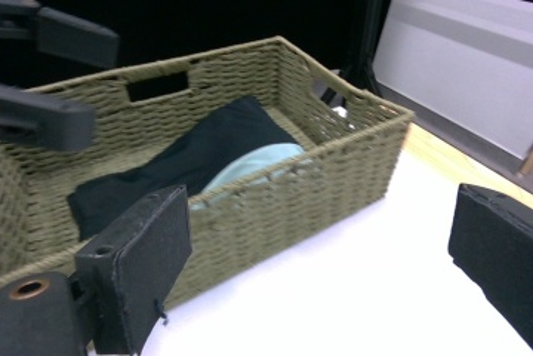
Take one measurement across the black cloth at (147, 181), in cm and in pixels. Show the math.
Actual span ≈ 23.6 cm
Opposite edges: (76, 219), (270, 118)
Span in pixels = √((270 - 76)² + (219 - 118)²) = 219 px
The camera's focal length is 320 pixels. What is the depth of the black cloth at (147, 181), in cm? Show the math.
Depth = focal length · actual span / span in pixels = 320 · 23.6 / 219 = 34.5 cm
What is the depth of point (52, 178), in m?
0.41
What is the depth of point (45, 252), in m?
0.32
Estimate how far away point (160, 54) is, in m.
1.07
